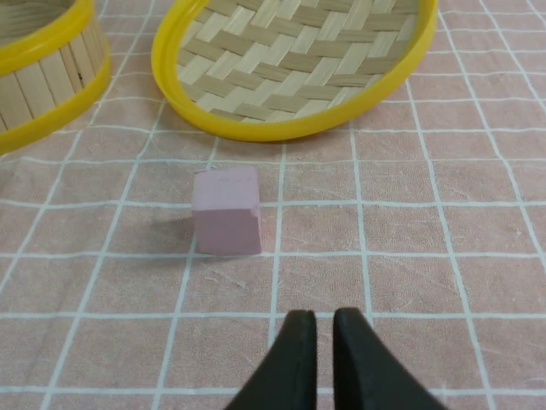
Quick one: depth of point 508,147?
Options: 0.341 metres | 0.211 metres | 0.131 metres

0.341 metres

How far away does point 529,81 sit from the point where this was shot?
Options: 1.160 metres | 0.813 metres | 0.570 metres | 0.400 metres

0.400 metres

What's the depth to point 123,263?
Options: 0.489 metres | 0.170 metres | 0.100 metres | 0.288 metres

0.288 metres

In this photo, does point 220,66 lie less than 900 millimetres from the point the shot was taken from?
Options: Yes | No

Yes

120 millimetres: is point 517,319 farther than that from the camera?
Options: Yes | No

Yes

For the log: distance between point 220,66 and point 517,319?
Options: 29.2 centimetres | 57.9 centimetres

29.2 centimetres

